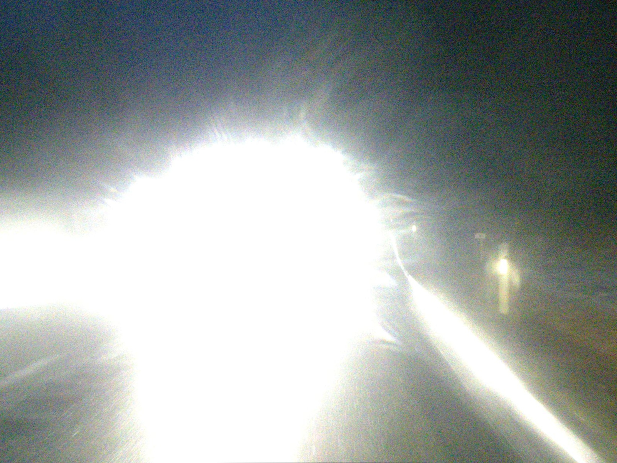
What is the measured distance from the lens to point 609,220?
3014 centimetres

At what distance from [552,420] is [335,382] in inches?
111

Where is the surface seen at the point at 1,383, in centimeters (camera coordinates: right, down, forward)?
(-265, 130, 1143)

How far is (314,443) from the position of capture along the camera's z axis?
8675 millimetres

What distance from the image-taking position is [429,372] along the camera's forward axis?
41.2 ft

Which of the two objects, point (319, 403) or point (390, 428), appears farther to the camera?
point (319, 403)

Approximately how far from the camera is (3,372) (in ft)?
41.0

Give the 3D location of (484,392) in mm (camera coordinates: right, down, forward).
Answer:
(1485, 1346, 11120)

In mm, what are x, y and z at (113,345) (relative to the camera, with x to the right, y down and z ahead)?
(-2139, 1243, 14565)

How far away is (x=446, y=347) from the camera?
1454cm

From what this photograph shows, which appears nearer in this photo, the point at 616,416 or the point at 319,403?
the point at 616,416

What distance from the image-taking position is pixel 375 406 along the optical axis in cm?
1030

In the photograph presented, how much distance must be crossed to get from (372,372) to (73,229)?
1929 centimetres

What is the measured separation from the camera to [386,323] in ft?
59.2

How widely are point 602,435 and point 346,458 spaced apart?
163cm

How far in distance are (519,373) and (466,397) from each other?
126 cm

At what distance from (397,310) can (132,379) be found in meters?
8.68

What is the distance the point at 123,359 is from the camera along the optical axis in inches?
531

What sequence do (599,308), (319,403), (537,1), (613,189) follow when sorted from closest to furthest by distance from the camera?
(319,403) → (599,308) → (613,189) → (537,1)

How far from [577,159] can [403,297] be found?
604 inches

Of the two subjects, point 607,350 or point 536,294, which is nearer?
point 607,350

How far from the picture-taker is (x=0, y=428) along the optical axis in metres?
8.90

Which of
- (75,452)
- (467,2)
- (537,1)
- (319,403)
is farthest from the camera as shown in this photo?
(467,2)
